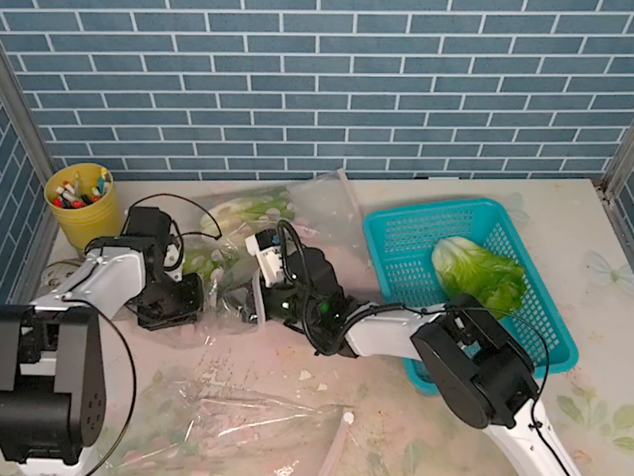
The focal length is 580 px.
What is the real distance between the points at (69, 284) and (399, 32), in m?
0.690
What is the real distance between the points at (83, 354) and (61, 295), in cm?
7.7
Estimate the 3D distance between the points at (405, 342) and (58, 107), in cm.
82.7
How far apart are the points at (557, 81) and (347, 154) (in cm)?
42.1
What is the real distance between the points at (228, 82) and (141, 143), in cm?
24.2
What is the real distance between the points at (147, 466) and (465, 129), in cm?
83.2
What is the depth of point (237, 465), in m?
0.867
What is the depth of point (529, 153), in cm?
122.4
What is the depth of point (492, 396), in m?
0.633
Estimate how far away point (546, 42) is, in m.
1.019
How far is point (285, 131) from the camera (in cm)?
117.7
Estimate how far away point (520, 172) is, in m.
1.260
